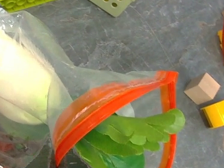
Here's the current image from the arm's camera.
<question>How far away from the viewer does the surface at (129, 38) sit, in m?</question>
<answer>0.410 m</answer>
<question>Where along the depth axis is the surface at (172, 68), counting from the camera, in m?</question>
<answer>0.427 m</answer>
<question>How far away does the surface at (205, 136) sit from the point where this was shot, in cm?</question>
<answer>40.9 cm</answer>
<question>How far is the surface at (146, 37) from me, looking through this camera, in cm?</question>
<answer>42.6 cm</answer>
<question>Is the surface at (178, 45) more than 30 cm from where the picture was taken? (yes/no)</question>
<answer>yes</answer>
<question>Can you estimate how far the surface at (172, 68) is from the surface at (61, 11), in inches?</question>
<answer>7.4 in</answer>
